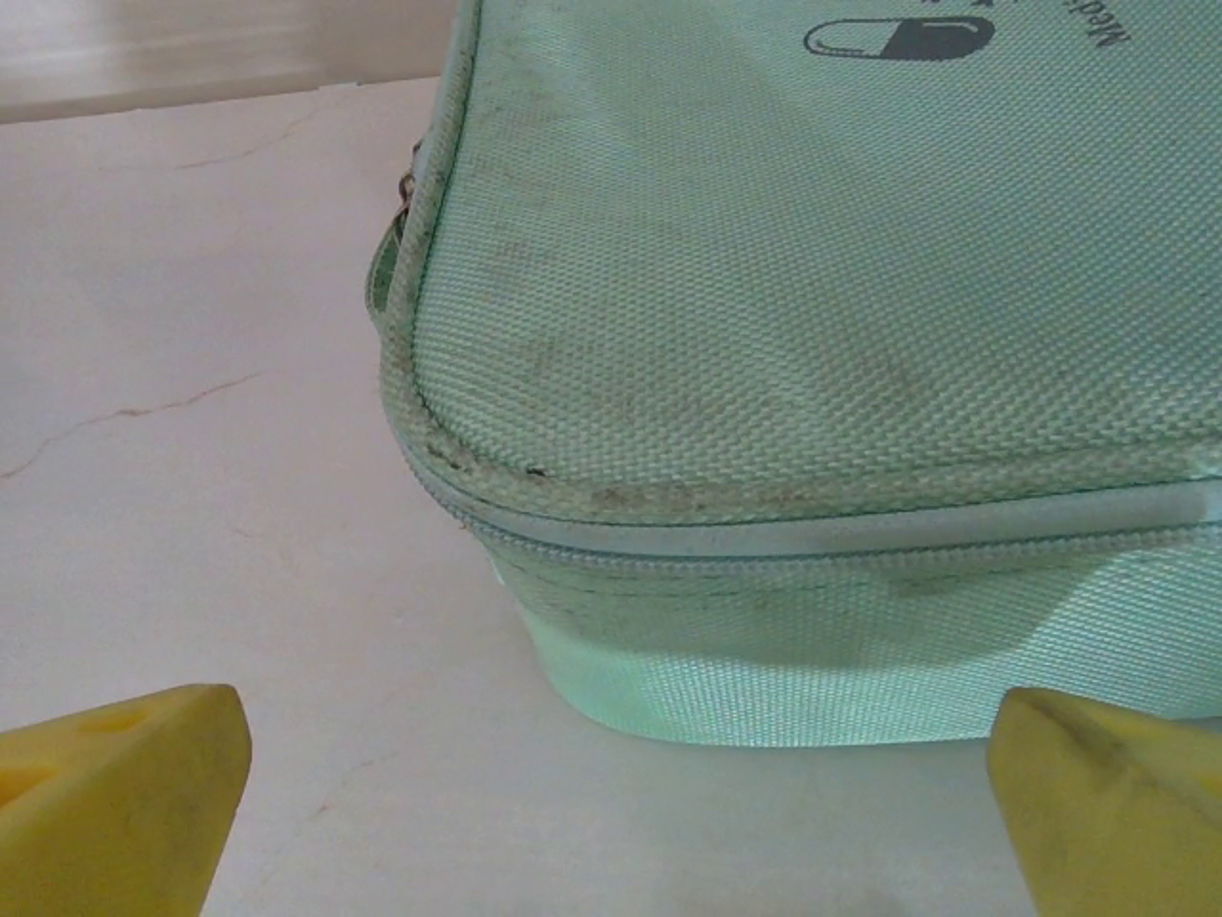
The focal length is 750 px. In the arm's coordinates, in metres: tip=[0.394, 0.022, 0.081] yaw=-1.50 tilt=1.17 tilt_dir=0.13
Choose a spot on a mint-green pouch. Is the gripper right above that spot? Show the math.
Mint-green pouch: pixel (795, 316)
Where the gripper would land: (662, 855)
Error right in the picture ~ 0.030 m
Error up in the picture ~ 0.055 m
Picture right, in the arm's axes = (cos(yaw), sin(yaw)) = (cos(-1.50), sin(-1.50)) = (0.071, -0.997)
Picture up, in the arm's axes = (-sin(yaw), cos(yaw)) = (0.997, 0.071)
Move = error right * picture right + error up * picture up = 0.030 * (0.071, -0.997) + 0.055 * (0.997, 0.071) = (0.057, -0.026) m
Goal = tip + move = (0.394, 0.022) + (0.057, -0.026) = (0.451, -0.004) m
Length of the move = sqrt(0.057**2 + (-0.026)**2) = 0.063 m
Lined up (within 0.02 m)? 0.063 >= 0.02, so no
